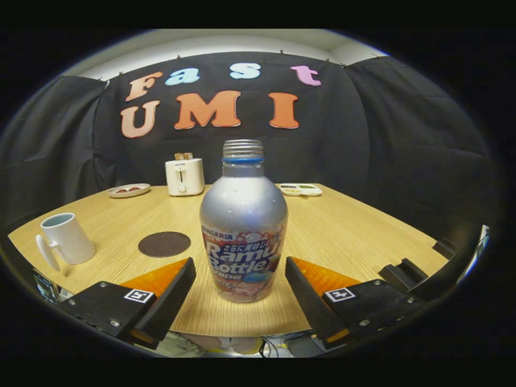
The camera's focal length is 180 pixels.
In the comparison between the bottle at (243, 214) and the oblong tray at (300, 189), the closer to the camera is the bottle.
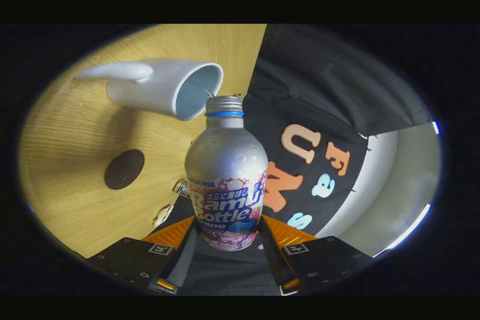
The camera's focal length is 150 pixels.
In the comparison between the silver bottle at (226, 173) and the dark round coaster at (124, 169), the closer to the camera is the silver bottle.
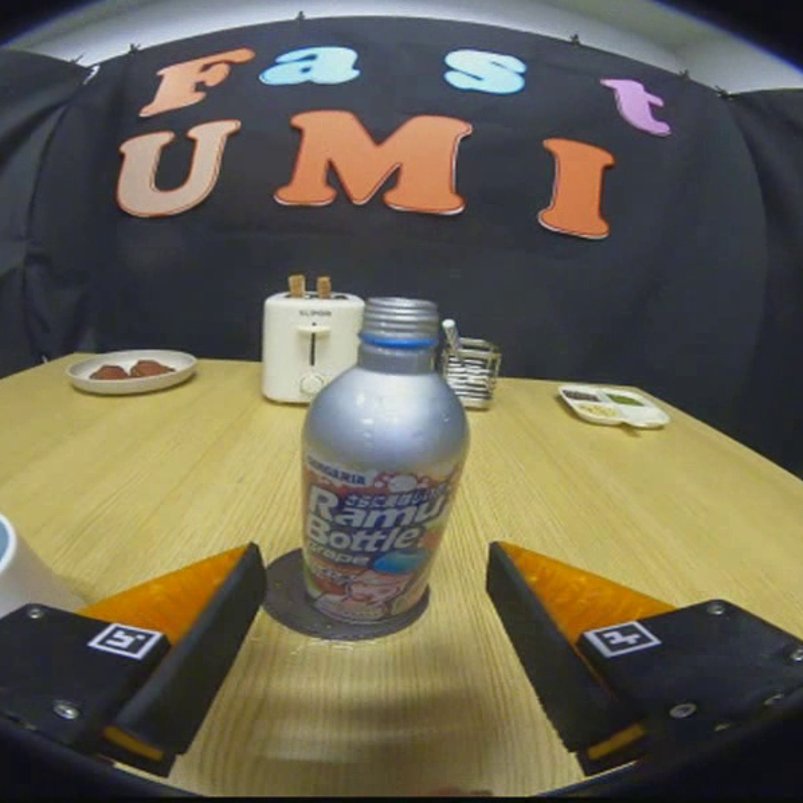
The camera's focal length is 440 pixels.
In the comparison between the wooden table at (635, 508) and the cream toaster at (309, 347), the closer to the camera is the wooden table.
